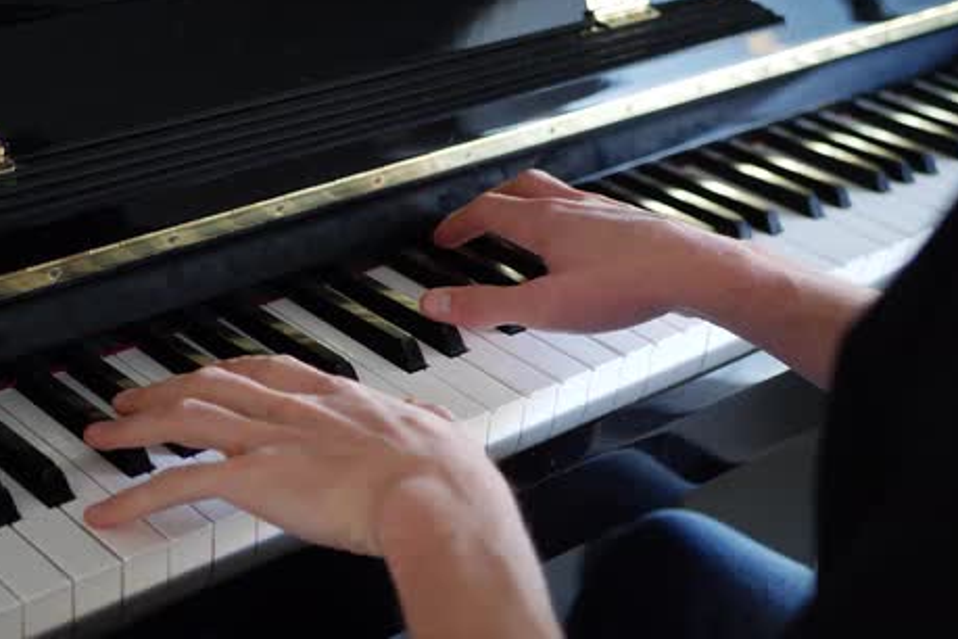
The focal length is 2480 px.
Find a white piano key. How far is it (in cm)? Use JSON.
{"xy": [382, 366], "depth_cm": 119.3}
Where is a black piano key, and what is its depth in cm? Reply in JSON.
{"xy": [105, 381], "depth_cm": 115.2}
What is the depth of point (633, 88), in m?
1.38
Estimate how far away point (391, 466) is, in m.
1.02
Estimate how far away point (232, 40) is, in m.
1.24
